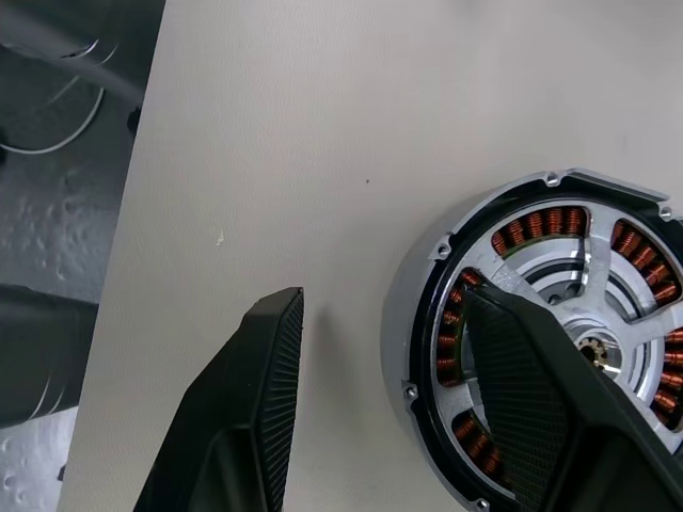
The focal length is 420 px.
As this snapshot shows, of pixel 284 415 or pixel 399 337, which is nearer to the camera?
pixel 284 415

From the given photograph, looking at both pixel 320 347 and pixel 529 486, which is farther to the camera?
pixel 320 347

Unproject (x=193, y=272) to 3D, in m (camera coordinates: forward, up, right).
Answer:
(0.124, -0.004, -0.044)

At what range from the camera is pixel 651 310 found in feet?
0.351

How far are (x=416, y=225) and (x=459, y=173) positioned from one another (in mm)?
22

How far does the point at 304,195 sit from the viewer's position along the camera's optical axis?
12.9 cm

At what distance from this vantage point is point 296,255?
0.126m

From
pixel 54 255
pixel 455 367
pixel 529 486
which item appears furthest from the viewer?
pixel 54 255

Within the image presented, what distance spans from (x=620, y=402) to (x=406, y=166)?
0.089 metres

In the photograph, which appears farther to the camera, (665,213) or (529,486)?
(665,213)

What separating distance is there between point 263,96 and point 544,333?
0.106 m

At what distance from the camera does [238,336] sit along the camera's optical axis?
74 mm

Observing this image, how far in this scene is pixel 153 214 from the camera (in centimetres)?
12.4

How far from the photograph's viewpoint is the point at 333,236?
5.03 inches

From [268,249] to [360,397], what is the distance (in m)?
0.051

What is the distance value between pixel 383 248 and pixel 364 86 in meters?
0.053

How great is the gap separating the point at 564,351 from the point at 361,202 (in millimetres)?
76

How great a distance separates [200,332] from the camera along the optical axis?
0.122 metres

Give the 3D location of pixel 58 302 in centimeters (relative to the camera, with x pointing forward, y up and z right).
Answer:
(32.2, -3.5, -22.4)

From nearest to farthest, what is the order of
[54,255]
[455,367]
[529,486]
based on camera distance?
[529,486] < [455,367] < [54,255]

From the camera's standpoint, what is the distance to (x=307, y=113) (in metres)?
0.131

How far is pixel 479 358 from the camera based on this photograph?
91 millimetres

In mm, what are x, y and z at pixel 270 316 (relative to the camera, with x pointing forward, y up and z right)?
(79, -11, -13)
